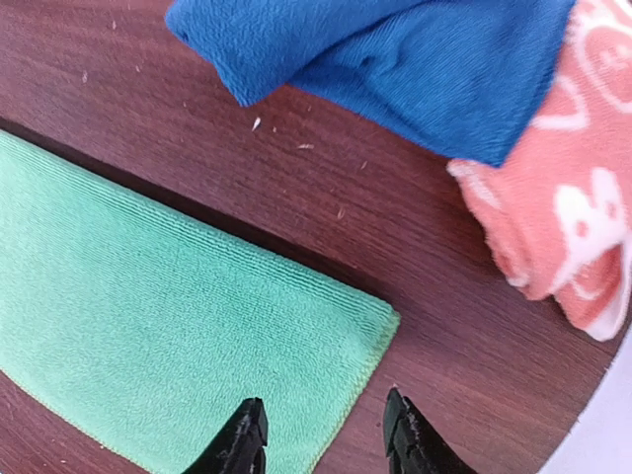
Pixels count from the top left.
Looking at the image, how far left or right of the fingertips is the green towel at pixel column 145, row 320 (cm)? 8.6 cm left
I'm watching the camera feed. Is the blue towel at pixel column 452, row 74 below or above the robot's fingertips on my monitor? above
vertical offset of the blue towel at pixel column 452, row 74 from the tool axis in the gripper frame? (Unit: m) 0.099 m up
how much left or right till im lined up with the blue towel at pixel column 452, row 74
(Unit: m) 0.051 m right
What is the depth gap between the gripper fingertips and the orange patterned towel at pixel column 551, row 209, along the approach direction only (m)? 0.033 m
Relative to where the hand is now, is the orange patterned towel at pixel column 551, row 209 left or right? right
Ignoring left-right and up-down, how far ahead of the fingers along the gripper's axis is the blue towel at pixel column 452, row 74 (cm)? 7.1 cm
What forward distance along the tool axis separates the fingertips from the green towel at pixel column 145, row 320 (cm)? 5.2 cm
